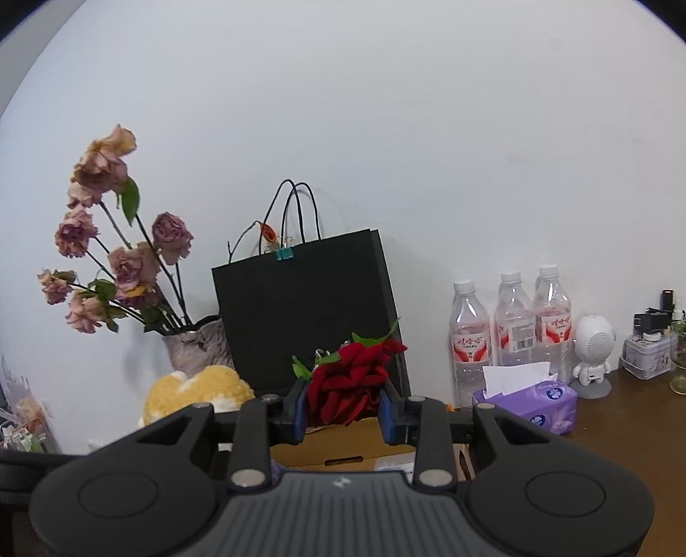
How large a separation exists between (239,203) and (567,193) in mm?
582

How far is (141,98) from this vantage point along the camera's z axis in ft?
1.74

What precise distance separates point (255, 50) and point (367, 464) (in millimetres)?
774

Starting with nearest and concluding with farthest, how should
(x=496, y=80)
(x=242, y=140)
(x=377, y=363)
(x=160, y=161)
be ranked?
(x=377, y=363), (x=496, y=80), (x=242, y=140), (x=160, y=161)

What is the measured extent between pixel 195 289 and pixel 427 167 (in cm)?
49.7

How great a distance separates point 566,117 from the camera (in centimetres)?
37.6

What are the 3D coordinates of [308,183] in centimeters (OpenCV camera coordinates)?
(-5.9, -21.4, 50.9)

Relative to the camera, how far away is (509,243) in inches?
18.12

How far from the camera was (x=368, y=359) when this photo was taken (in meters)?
0.13

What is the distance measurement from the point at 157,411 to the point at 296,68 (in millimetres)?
581

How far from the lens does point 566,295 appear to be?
41.6cm

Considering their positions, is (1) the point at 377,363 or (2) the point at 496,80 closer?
(1) the point at 377,363

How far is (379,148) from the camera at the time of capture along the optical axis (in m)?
0.47

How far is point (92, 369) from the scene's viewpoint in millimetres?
776

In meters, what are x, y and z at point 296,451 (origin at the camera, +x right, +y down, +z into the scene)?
(-0.072, 0.218, 0.452)

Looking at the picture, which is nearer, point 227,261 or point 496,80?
point 496,80

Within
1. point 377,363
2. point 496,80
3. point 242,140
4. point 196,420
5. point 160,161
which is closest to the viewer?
point 196,420

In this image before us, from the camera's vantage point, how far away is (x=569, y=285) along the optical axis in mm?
448

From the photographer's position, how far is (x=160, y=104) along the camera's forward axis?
0.53 m

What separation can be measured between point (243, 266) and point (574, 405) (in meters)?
0.51

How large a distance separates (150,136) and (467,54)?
0.68 m

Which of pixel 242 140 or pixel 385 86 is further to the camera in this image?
pixel 242 140

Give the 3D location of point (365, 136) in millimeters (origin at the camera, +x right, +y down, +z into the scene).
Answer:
(37, -285, 469)
